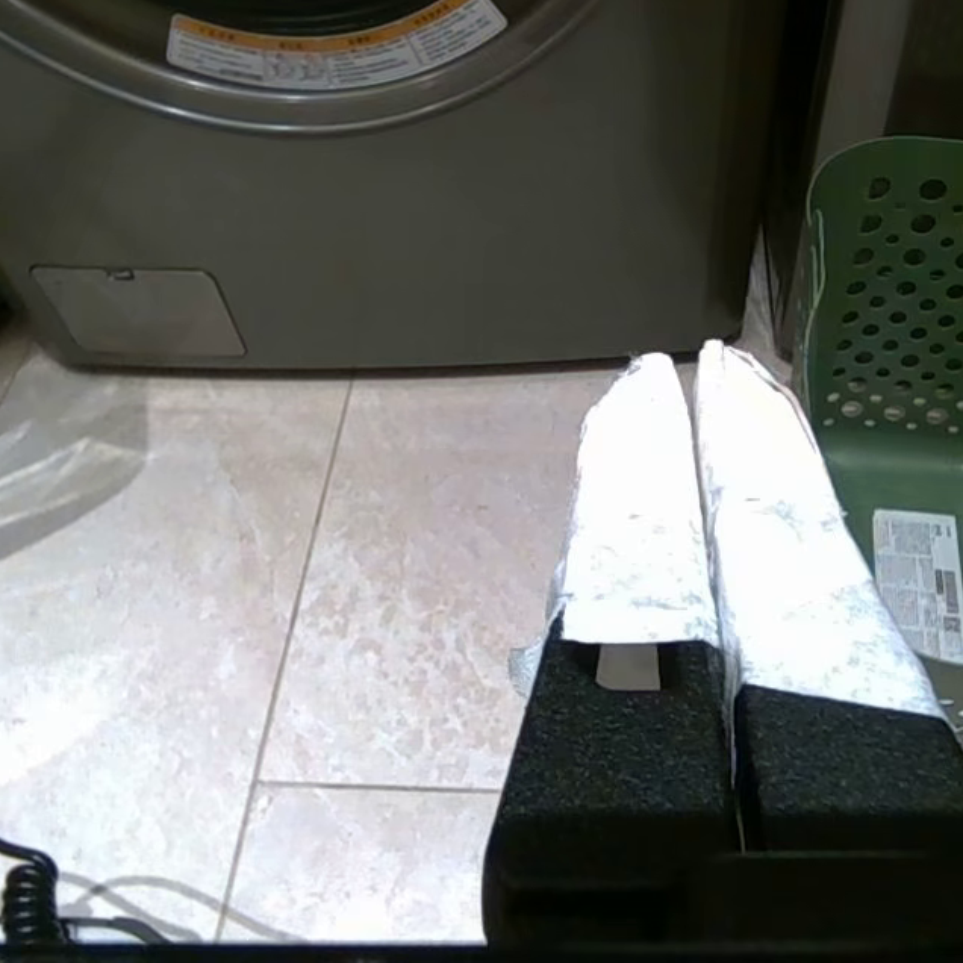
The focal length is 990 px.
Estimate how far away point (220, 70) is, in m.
0.694
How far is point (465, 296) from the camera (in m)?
0.847
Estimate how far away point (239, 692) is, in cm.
74.4
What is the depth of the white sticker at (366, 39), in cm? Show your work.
Real size ≈ 24.2 cm
Opposite edges: (169, 62), (506, 24)
Apparent size = √((506 − 169)² + (62 − 24)²) = 339 px
Distance from the camera = focal length × real size ÷ apparent size = 990 × 24.2 ÷ 339 = 70.7 cm
